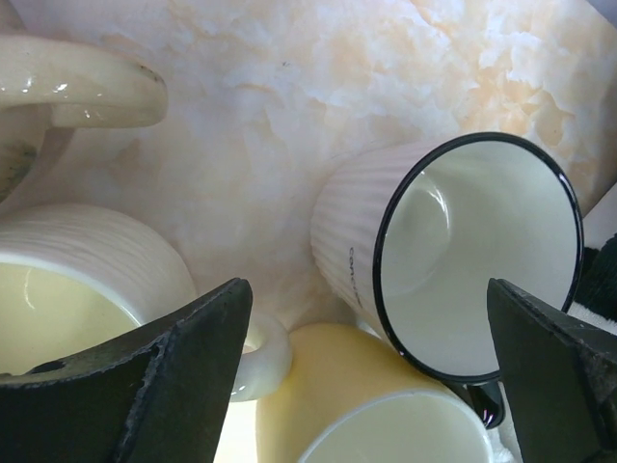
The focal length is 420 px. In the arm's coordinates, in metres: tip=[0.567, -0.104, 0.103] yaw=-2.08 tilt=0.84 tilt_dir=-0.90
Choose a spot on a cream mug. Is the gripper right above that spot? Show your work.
Cream mug: pixel (34, 84)
Going straight down, the gripper lands at: (366, 285)
Error right in the image ≈ -0.094 m
Error up in the image ≈ 0.062 m
Image right, in the arm's axes = (cos(yaw), sin(yaw)) = (cos(-2.08), sin(-2.08)) = (-0.487, -0.873)
Image up, in the arm's axes = (-sin(yaw), cos(yaw)) = (0.873, -0.487)
Move = error right × image right + error up × image up = -0.094 × (-0.487, -0.873) + 0.062 × (0.873, -0.487) = (0.100, 0.052) m
Goal = tip + move = (0.567, -0.104) + (0.100, 0.052) = (0.667, -0.052) m
Length of the move = √(0.100² + 0.052²) = 0.113 m
Lined up (within 0.02 m)? 0.113 ≥ 0.02, so no
